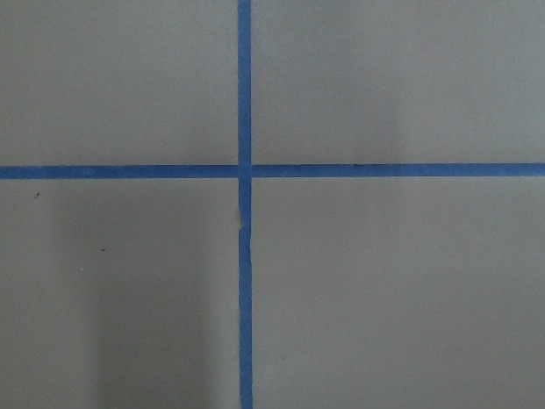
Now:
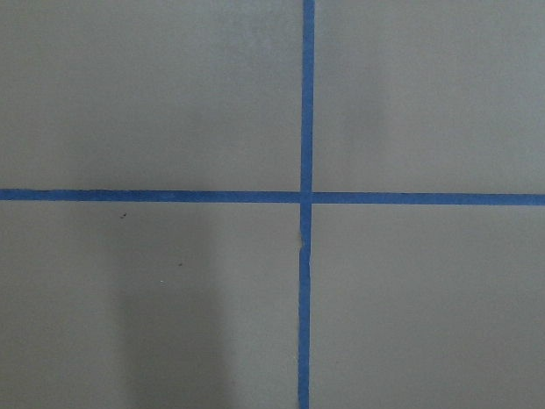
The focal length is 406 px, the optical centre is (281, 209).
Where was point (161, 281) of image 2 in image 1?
[82, 268]
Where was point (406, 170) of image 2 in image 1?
[358, 139]
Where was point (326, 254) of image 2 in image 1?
[268, 235]
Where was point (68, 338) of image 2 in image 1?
out of view
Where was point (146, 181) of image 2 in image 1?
[61, 154]
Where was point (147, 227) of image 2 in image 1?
[64, 208]
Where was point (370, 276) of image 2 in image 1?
[320, 260]
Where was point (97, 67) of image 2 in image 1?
[4, 25]
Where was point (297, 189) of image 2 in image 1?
[235, 161]
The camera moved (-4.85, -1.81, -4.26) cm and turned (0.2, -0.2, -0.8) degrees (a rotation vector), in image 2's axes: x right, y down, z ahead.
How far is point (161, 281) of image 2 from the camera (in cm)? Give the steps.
Same point in image 1: (82, 268)
Lens distortion: small
Without the rotation = (82, 268) rotated by (-0.2, 0.2, 0.8) degrees = (83, 267)
Shift in x = 83 - 161 = -78 px
Pixels from centre = 83 - 281 = -198 px
Depth = (focal length * move right - pixels from centre * move ahead) / shift = (406 * (-4.85) - (-198) * (-4.26)) / (-78) = (-1969.1 - 843.48) / (-78) = -2812.58 / (-78) = 36.1 cm
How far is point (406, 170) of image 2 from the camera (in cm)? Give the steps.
Same point in image 1: (358, 139)
Lens distortion: small
Without the rotation = (358, 139) rotated by (-0.2, 0.2, 0.8) degrees = (360, 142)
Shift in x = 360 - 406 = -46 px
Pixels from centre = 360 - 281 = 79 px
Depth = (focal length * move right - pixels from centre * move ahead) / shift = (406 * (-4.85) - 79 * (-4.26)) / (-46) = (-1969.1 - (-336.54)) / (-46) = -1632.56 / (-46) = 35.5 cm
